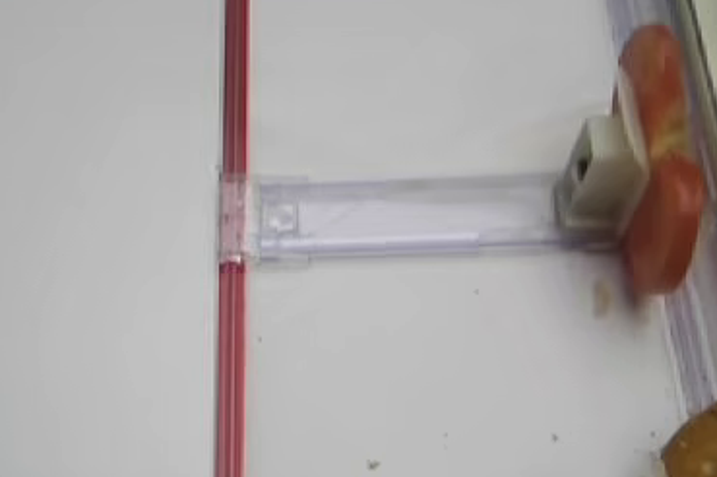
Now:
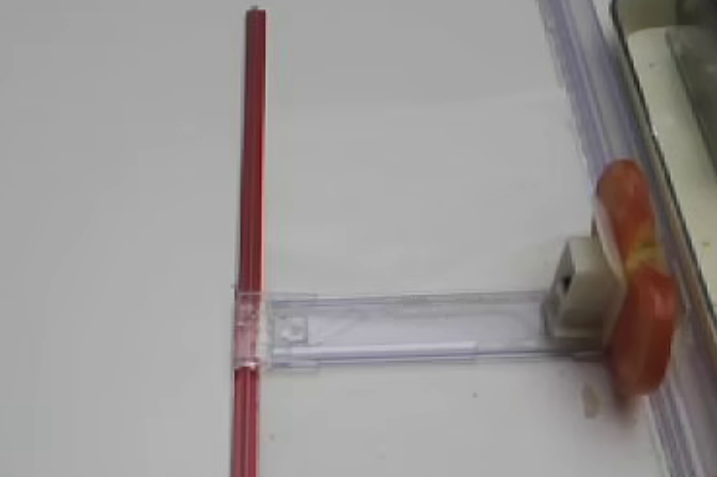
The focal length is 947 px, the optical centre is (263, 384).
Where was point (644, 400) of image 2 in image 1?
[659, 300]
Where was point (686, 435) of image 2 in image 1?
[702, 336]
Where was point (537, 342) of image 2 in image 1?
[546, 232]
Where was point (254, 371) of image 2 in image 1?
[241, 266]
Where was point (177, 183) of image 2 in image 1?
[152, 46]
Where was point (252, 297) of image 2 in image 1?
[238, 181]
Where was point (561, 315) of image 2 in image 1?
[574, 202]
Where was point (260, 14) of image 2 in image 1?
out of view
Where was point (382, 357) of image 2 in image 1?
[378, 250]
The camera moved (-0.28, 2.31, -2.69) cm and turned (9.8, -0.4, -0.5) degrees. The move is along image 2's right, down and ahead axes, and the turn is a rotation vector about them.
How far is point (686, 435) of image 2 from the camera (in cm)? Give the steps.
Match in image 1: (702, 336)
Lens distortion: small
Without the rotation = (702, 336) rotated by (-9.8, 0.4, 0.5) degrees = (713, 503)
Disparity in y = 503 - 435 = 68 px
Pixels from centre = 503 - 384 = 119 px
Depth = (focal length × move down - pixels from centre × move ahead) / disparity = (947 × 2.31 - 119 × (-2.69)) / 68 = (2187.57 - (-320.11)) / 68 = 2507.68 / 68 = 36.9 cm
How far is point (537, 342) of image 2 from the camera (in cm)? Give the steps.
Match in image 1: (546, 232)
Lens distortion: small
Without the rotation = (546, 232) rotated by (-9.8, 0.4, 0.5) degrees = (550, 398)
Disparity in y = 398 - 342 = 56 px
Pixels from centre = 398 - 384 = 14 px
Depth = (focal length × move down - pixels from centre × move ahead) / disparity = (947 × 2.31 - 14 × (-2.69)) / 56 = (2187.57 - (-37.66)) / 56 = 2225.23 / 56 = 39.7 cm
